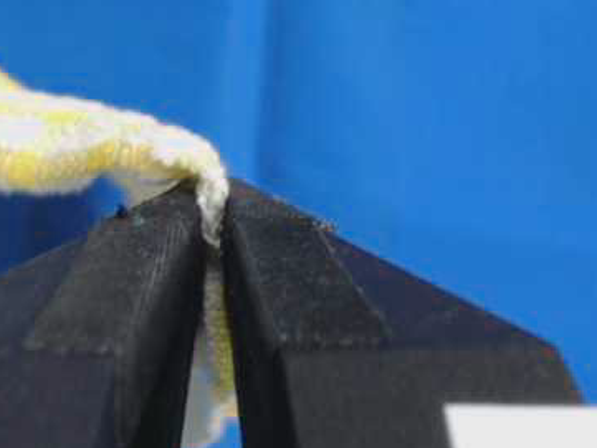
- Which would the camera see as farther away: the spot at column 200, row 85 or the spot at column 420, row 387?
- The spot at column 200, row 85.
- checking depth order, the spot at column 414, row 42 or the spot at column 5, row 296 nearer the camera?
- The spot at column 5, row 296.
- Pick the farther one: the spot at column 318, row 76 or the spot at column 496, row 381.
- The spot at column 318, row 76.
- the depth at the spot at column 594, row 78?
- 13.7 in.
- What distance is there between the spot at column 420, row 387 and the spot at column 5, row 296?
- 1.6 in.
- dist the spot at column 496, row 381 to the spot at column 594, row 78?
- 10.8 in.
- How far do you reckon the spot at column 414, row 42 is from the spot at column 200, row 85?
- 2.8 in.
